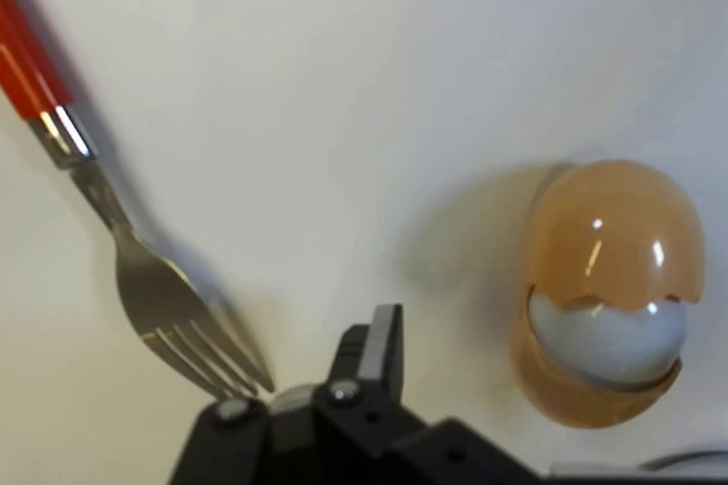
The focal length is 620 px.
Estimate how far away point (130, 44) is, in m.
0.157
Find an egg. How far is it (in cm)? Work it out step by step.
Location: (619, 228)
Edges: (592, 428), (626, 160)
Apparent span = √((626 - 592)² + (428 - 160)²) = 270 px
Real span ≈ 6.7 cm
Distance = focal length × real span / apparent span = 620 × 6.7 / 270 = 15.4 cm
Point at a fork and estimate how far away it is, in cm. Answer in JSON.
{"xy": [164, 300], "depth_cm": 18.4}
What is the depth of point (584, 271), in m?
0.143
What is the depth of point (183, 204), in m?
0.178
